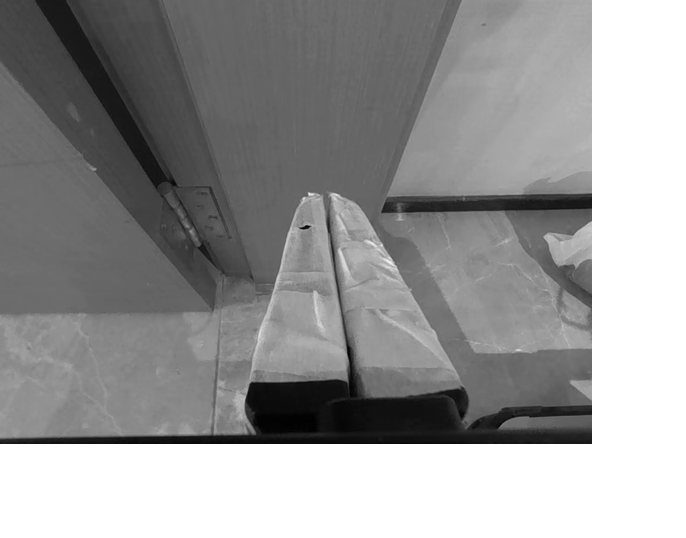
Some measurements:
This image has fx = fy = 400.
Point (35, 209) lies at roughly 373 mm from the camera.
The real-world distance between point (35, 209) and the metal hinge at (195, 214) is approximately 203 mm.
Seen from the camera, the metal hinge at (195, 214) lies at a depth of 545 mm.
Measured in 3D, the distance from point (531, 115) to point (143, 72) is 543 mm.
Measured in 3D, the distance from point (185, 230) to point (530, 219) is 694 mm.
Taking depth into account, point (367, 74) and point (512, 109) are 386 mm apart.
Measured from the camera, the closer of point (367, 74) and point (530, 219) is point (367, 74).
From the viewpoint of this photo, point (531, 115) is 594 mm away.
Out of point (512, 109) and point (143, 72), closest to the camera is point (143, 72).
